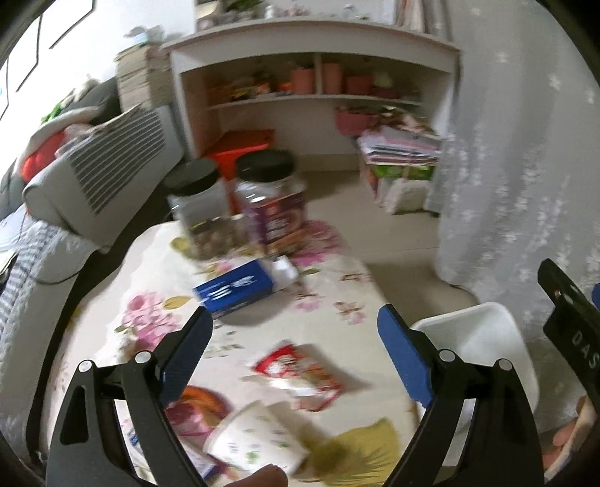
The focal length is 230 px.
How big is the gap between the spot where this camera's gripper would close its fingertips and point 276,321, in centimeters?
18.8

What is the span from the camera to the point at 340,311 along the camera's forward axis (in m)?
0.31

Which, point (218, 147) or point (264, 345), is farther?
point (218, 147)

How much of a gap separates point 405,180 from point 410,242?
236mm

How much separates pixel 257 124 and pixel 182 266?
908mm

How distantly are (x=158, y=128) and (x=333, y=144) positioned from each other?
0.85m

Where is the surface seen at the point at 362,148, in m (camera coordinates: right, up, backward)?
(0.256, 0.378, -0.799)

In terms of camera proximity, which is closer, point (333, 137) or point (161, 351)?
point (161, 351)

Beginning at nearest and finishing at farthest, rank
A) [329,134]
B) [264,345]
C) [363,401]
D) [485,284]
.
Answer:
[363,401] → [264,345] → [485,284] → [329,134]

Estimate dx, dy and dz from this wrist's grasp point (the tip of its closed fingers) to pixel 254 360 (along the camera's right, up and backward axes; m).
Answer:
(-0.052, -0.108, -0.132)

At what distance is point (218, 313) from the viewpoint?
0.28 metres

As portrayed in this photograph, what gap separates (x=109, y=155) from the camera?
499mm

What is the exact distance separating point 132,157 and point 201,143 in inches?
10.89

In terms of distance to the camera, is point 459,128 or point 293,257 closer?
point 293,257

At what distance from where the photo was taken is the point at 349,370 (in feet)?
0.81

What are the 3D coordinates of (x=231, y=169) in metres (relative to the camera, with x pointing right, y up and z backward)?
(-0.247, 0.300, -0.824)

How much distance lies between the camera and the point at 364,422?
0.638 feet

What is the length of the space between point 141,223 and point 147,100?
51.9 cm

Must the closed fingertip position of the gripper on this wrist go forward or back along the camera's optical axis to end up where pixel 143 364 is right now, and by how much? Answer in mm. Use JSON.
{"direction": "back", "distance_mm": 70}

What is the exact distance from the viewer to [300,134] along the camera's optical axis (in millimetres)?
1072

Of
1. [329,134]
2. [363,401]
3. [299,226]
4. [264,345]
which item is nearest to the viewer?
[363,401]

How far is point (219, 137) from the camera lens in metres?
0.97

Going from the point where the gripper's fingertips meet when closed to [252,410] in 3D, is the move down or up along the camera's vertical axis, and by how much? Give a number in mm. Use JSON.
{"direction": "down", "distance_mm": 125}

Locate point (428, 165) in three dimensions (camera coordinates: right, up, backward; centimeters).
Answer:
(50.8, 31.6, -73.8)

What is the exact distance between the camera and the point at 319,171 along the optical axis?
3.970 feet

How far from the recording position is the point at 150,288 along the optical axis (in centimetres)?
34.9

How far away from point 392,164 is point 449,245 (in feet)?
1.26
